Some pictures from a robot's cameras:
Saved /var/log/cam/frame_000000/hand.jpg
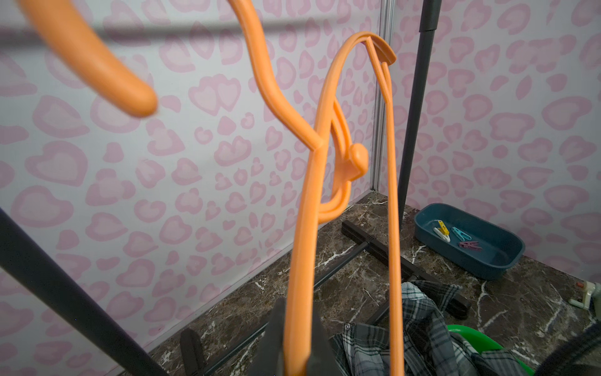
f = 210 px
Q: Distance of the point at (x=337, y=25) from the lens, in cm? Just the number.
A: 60.9
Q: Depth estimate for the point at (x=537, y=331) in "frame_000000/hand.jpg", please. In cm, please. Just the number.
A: 45.4
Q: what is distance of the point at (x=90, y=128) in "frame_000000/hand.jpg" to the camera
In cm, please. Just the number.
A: 37.0
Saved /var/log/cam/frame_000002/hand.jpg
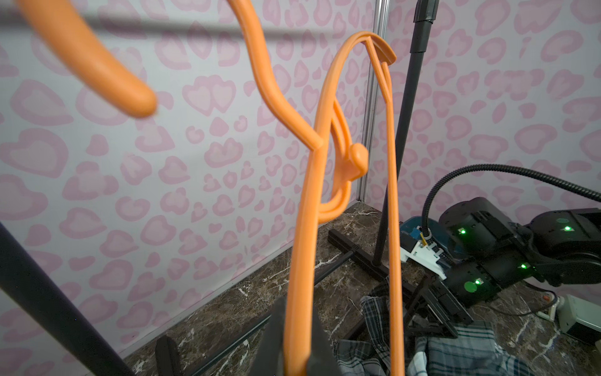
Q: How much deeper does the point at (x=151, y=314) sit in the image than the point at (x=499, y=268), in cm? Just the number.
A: 25.3
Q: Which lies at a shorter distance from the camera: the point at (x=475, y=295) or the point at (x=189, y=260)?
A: point at (x=475, y=295)
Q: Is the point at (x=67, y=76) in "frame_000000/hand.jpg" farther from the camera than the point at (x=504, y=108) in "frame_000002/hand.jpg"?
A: Nope
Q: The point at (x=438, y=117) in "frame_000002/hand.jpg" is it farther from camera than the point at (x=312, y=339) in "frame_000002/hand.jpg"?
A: Yep
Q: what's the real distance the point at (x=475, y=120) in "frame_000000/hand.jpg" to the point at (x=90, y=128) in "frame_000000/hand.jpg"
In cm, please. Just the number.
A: 94.1
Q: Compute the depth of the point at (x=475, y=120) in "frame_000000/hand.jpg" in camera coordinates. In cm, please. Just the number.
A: 62.4
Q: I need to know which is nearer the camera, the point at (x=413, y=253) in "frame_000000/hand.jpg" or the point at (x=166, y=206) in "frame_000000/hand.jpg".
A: point at (x=166, y=206) in "frame_000000/hand.jpg"
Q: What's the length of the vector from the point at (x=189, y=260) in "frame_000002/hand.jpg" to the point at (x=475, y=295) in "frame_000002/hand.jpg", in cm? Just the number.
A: 60.2
